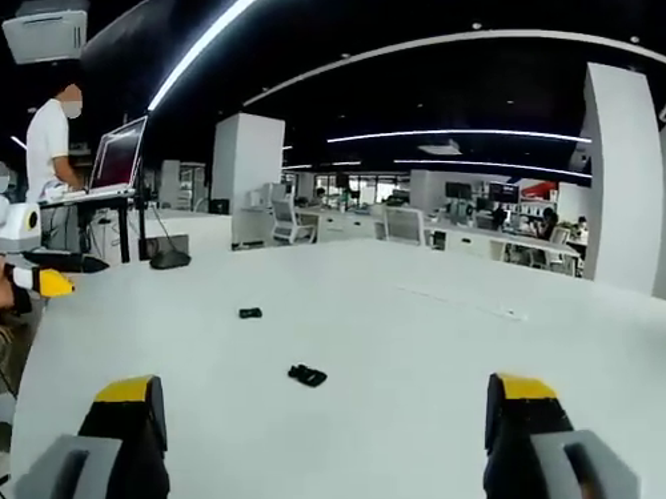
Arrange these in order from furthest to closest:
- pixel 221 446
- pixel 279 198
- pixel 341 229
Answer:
pixel 279 198 > pixel 341 229 > pixel 221 446

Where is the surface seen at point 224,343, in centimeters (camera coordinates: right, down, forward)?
(-11.5, 10.0, 27.0)

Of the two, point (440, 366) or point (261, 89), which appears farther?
point (261, 89)

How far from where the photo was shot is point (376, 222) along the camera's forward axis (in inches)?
115.01

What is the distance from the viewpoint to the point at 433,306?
1.377 ft

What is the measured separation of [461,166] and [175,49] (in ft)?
16.36

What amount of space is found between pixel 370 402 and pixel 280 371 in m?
0.09

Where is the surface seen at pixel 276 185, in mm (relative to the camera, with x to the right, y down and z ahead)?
(-900, -1027, 4355)

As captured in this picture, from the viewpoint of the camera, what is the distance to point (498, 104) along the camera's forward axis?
284.9 centimetres

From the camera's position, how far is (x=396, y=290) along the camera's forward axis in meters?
0.49

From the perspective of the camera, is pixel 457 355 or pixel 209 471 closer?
pixel 209 471

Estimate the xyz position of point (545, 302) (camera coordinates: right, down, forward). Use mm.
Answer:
(431, 103, 442)

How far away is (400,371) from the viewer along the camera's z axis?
0.798ft

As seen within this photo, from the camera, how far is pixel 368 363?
254 mm

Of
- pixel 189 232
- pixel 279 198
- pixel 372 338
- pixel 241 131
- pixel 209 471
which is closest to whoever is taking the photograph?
pixel 209 471

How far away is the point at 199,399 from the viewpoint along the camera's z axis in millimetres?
180

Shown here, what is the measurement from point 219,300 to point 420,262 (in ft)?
1.82

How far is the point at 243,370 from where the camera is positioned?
0.23 m

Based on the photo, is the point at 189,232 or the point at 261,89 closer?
the point at 189,232

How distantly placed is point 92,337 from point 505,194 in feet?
17.10

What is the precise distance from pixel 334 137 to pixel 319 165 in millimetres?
670

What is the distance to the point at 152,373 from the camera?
19.8 cm

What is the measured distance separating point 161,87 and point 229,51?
51.20 inches
